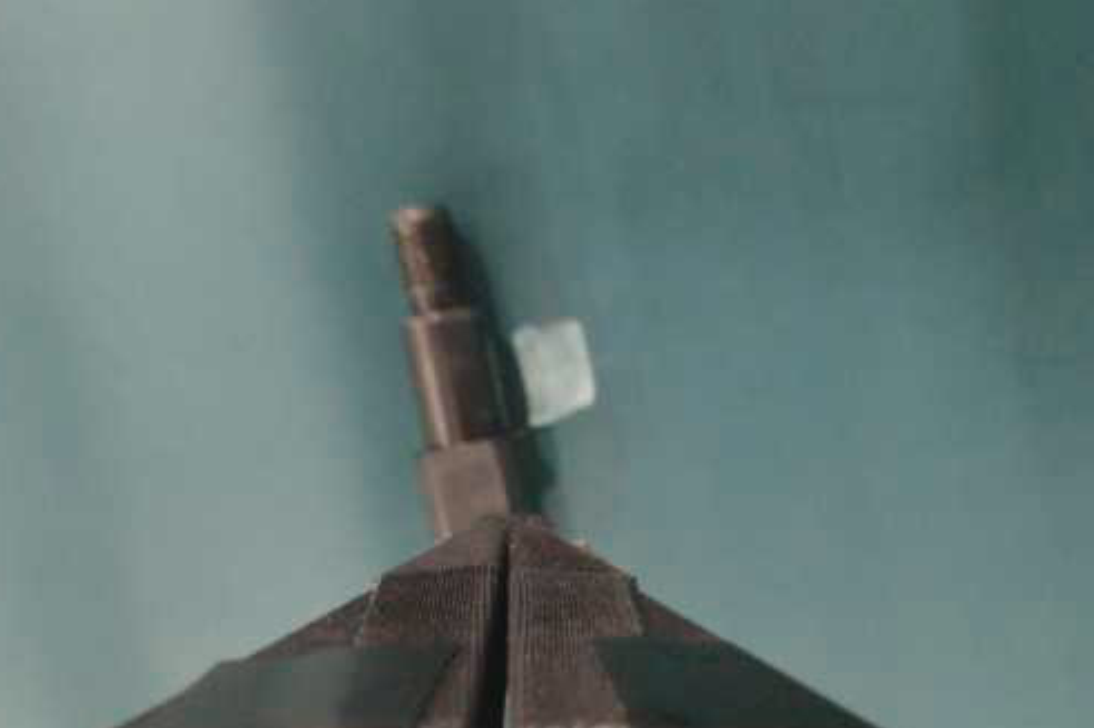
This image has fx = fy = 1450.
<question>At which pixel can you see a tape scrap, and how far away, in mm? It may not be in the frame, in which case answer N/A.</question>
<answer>x=558, y=370, 248 millimetres</answer>
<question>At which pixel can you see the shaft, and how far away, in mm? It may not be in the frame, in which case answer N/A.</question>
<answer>x=448, y=370, 237 millimetres</answer>
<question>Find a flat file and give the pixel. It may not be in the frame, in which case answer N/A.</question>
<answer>N/A</answer>
